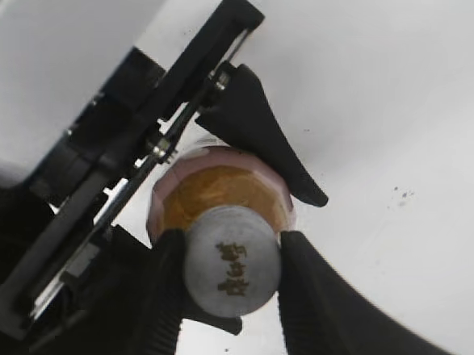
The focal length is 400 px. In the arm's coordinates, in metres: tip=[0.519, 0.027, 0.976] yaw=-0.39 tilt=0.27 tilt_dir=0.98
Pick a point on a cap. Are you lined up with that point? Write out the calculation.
Cap: pixel (232, 260)
Going straight down, the gripper lands at: (234, 261)
Offset right in the picture ≈ -0.001 m
Offset up in the picture ≈ 0.006 m
Picture right, in the arm's axes = (cos(yaw), sin(yaw)) = (cos(-0.39), sin(-0.39)) = (0.925, -0.380)
Picture up, in the arm's axes = (-sin(yaw), cos(yaw)) = (0.380, 0.925)
Move = offset right · picture right + offset up · picture up = -0.001 · (0.925, -0.380) + 0.006 · (0.380, 0.925) = (0.001, 0.006) m
Goal = tip + move = (0.519, 0.027) + (0.001, 0.006) = (0.520, 0.033) m
Length of the move = √(0.001² + 0.006²) = 0.006 m
Lined up (within 0.02 m)? 0.006 < 0.02, so yes
